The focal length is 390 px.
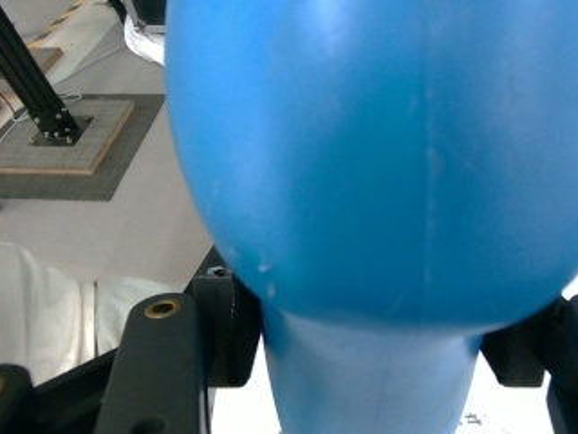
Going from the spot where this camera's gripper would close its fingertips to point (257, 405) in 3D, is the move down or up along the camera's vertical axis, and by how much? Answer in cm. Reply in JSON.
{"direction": "down", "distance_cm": 11.5}

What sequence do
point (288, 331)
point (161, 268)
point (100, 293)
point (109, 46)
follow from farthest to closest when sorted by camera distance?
point (109, 46) → point (161, 268) → point (100, 293) → point (288, 331)

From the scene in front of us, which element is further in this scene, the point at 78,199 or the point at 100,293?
the point at 78,199

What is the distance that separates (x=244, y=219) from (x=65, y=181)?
1.547 m

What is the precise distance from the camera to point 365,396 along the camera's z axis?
0.235 ft

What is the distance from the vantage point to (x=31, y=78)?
4.421ft

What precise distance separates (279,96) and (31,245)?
1.424 metres

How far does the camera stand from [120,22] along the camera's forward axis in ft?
7.323

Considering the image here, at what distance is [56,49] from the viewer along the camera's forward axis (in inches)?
80.00

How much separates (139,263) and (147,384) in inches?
46.78

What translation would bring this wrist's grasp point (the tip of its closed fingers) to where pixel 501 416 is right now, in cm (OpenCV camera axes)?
(11.3, 11.7, 12.0)

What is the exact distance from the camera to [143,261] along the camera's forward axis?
1.167 meters

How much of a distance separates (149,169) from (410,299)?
4.777 feet

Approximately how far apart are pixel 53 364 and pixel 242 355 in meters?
0.388

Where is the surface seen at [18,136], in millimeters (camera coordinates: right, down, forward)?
(-998, -299, 1542)

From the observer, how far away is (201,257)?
1157 mm

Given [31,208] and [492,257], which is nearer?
[492,257]

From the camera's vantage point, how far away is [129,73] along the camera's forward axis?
72.73 inches

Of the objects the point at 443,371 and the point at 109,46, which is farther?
the point at 109,46

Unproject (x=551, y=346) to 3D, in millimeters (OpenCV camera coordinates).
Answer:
(47, 23, 66)

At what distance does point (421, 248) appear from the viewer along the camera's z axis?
46 millimetres

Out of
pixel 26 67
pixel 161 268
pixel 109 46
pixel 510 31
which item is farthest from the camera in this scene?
pixel 109 46

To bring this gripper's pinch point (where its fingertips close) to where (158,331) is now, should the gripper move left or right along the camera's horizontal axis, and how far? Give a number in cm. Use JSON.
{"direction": "left", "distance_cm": 4.0}

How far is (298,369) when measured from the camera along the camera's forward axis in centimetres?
7.5

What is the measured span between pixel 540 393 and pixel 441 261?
0.260 meters

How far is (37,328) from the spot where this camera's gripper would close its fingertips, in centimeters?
40.4

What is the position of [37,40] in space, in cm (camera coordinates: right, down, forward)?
(-130.2, -91.7, 214.9)
